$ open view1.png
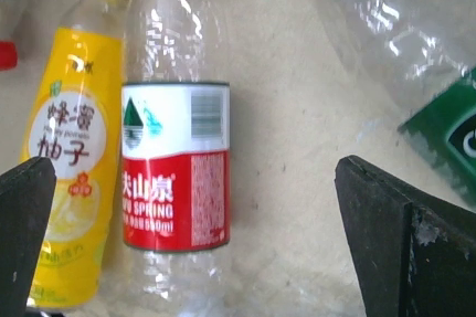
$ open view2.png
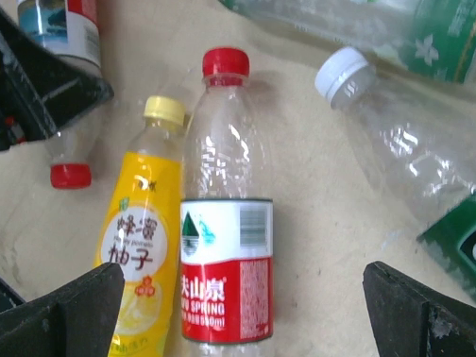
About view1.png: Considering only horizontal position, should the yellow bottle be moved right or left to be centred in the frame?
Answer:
Right
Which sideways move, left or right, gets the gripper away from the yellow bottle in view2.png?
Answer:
Right
